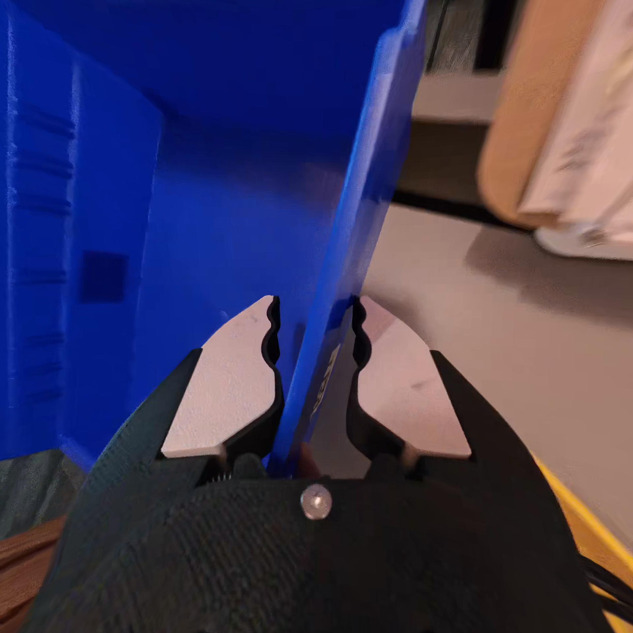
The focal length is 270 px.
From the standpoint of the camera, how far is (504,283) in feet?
0.891

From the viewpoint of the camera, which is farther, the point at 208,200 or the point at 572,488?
the point at 572,488

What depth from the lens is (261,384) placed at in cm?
7.9

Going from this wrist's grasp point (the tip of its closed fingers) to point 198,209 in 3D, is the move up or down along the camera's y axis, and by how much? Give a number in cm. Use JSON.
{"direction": "up", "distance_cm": 7.6}

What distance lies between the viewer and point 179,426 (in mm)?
67

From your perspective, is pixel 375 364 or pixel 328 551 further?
pixel 375 364

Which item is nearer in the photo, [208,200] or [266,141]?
[266,141]

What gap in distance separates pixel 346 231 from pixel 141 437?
75 mm

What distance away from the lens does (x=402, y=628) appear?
3.7 centimetres

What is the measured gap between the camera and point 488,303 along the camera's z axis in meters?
0.274

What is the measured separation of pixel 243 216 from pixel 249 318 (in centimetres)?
11.6

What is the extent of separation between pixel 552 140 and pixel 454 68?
4.670ft

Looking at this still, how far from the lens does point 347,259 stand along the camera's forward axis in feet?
0.268

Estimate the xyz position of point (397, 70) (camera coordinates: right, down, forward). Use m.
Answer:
(0.022, -0.068, 0.074)

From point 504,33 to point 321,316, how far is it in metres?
0.693

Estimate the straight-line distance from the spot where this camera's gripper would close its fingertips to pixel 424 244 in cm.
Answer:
22.1

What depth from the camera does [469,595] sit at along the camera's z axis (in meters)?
0.040

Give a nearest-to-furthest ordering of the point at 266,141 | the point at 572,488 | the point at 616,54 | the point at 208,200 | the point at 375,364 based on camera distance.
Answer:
the point at 375,364 < the point at 616,54 < the point at 266,141 < the point at 208,200 < the point at 572,488

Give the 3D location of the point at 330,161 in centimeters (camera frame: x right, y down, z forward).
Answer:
(0.9, -9.7, 16.5)

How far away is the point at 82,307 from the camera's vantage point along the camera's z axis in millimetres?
208

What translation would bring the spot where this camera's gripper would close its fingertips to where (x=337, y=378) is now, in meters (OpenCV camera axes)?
(0.025, 0.084, 0.177)

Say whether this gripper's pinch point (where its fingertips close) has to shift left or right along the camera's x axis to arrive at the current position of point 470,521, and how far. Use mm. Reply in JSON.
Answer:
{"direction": "right", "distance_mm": 27}

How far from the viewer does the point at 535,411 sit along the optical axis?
244mm

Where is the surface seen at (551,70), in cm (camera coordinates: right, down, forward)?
(11.9, -12.5, 13.5)

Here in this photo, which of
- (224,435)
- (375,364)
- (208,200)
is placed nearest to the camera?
(224,435)

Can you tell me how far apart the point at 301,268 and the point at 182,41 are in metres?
0.127

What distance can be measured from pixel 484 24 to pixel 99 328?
2.361 ft
